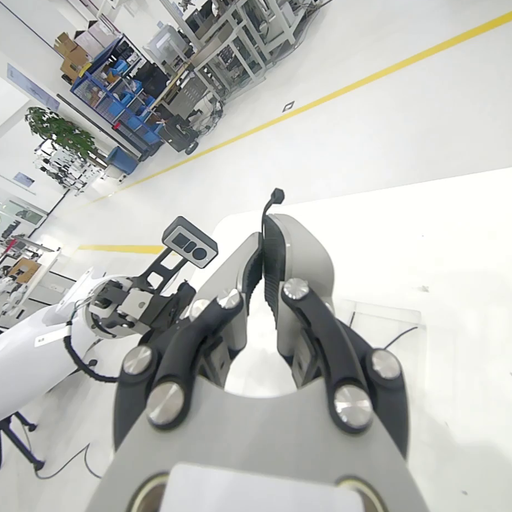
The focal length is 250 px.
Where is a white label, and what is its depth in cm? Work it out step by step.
Position in the image: (207, 502)
Endpoints: (162, 501), (362, 501)
Span in the image = 362 − 162 = 200 px
Actual span ≈ 3.6 cm
Depth = focal length × actual span / span in the image = 250 × 3.6 / 200 = 4.5 cm
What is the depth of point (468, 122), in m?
1.25
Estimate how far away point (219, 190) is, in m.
2.41
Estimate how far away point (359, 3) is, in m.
2.87
